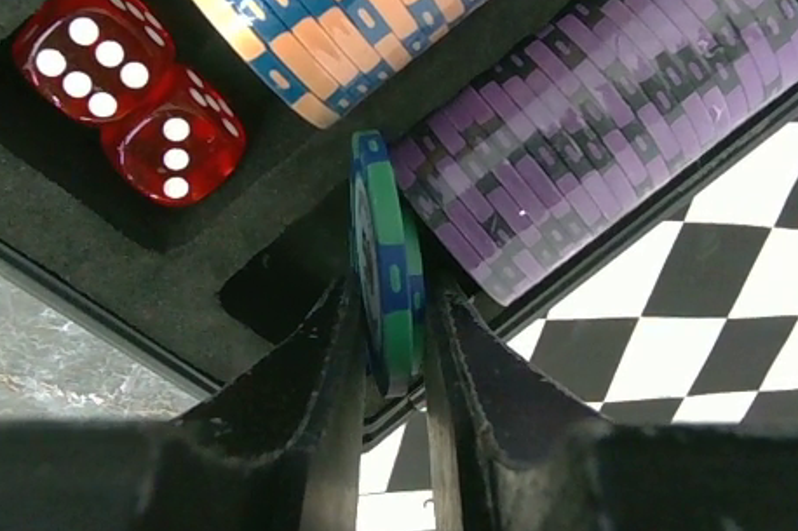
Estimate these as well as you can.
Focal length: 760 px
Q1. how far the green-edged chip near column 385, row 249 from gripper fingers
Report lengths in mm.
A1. 39

